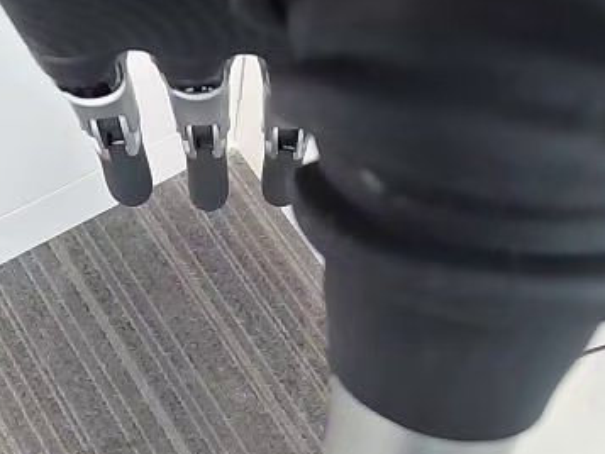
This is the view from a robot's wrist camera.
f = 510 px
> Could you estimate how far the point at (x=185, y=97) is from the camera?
5.3 inches.
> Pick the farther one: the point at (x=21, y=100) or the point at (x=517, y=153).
The point at (x=21, y=100).
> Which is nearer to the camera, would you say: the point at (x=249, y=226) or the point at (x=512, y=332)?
The point at (x=512, y=332).
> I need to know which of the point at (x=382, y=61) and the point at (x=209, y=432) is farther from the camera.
The point at (x=209, y=432).
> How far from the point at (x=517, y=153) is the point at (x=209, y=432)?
22.4 inches.
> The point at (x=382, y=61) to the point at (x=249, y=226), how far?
23.7 inches.
